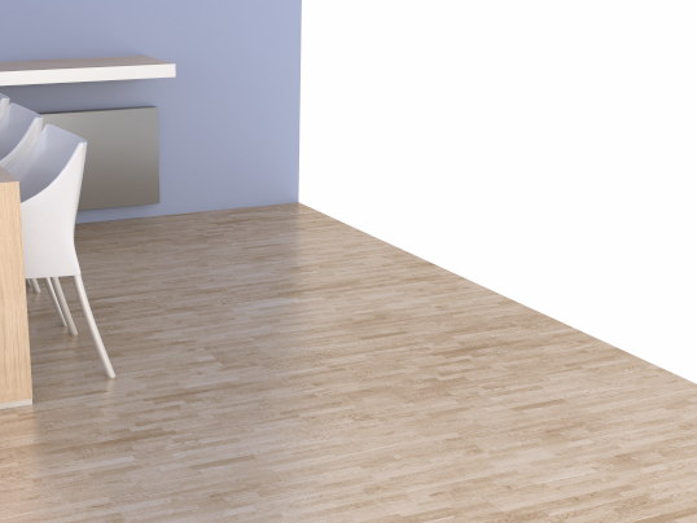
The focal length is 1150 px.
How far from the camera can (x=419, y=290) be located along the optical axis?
4869mm

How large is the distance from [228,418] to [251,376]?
373mm

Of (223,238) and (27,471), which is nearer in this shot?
(27,471)

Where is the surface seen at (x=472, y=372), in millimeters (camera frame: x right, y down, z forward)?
(417, 378, 3954)

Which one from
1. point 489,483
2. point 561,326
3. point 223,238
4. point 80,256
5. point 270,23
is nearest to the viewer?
point 489,483

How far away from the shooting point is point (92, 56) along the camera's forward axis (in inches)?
225

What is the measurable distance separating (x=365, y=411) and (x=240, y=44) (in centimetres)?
303

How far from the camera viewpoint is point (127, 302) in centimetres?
461

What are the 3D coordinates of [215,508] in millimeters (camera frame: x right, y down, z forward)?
(-342, 638, 2928)

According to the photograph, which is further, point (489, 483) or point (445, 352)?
point (445, 352)

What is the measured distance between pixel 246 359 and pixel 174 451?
79cm

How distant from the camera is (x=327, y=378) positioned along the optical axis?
385cm

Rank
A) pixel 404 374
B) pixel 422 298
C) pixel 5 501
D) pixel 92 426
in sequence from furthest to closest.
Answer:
pixel 422 298
pixel 404 374
pixel 92 426
pixel 5 501

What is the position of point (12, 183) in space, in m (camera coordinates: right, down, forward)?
(-1.00, -0.23, 3.35)

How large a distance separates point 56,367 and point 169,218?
2251 mm

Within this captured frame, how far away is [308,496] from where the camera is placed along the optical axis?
119 inches

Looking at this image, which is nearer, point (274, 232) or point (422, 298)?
point (422, 298)

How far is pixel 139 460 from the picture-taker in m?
3.18

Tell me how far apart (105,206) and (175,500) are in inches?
124

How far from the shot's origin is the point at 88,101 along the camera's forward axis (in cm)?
577

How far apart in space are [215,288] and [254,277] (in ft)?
0.75

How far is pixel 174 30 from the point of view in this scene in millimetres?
5891

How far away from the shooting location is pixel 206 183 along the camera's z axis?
6.18 m
